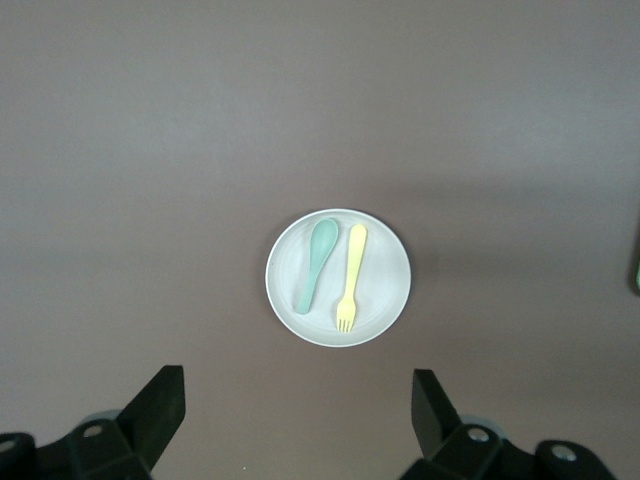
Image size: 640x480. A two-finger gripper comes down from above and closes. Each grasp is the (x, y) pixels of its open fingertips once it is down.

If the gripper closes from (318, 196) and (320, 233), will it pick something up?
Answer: No

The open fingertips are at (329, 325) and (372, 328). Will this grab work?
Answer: No

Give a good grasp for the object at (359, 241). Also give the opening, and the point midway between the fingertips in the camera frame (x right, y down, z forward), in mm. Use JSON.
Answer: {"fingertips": [[338, 277], [366, 275]], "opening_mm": 40, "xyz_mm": [42, 46, 554]}

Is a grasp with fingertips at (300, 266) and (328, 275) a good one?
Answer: Yes

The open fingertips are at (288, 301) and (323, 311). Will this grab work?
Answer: No

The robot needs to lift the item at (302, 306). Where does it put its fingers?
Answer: [[302, 264], [330, 269]]

